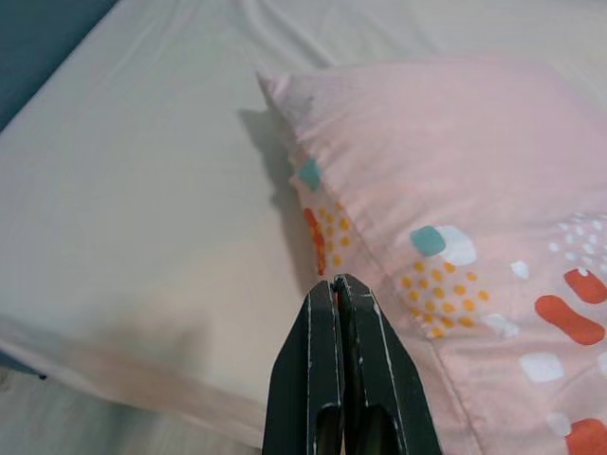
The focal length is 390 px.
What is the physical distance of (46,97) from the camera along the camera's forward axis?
516 mm

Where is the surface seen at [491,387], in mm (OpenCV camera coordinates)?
(100, 87, 209)

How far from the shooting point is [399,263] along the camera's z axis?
0.264m

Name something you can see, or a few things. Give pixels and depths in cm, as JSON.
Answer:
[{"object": "pillow", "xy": [446, 180], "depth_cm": 27.5}, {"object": "bed", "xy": [143, 218], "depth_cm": 41.2}]

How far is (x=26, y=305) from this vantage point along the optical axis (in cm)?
36.0

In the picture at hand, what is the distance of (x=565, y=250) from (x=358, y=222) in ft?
0.440

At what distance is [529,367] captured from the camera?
0.205 m

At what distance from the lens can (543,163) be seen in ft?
0.933

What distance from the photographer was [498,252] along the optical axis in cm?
23.8

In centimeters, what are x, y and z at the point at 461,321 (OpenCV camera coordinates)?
(9.1, 5.6, 22.7)

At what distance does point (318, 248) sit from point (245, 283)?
78 mm

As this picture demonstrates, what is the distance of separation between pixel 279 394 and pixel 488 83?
366 millimetres

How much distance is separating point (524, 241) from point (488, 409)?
0.102m

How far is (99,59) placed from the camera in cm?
56.4

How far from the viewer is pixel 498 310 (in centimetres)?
22.1

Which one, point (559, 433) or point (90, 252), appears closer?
point (559, 433)

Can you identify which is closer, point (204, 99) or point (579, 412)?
point (579, 412)
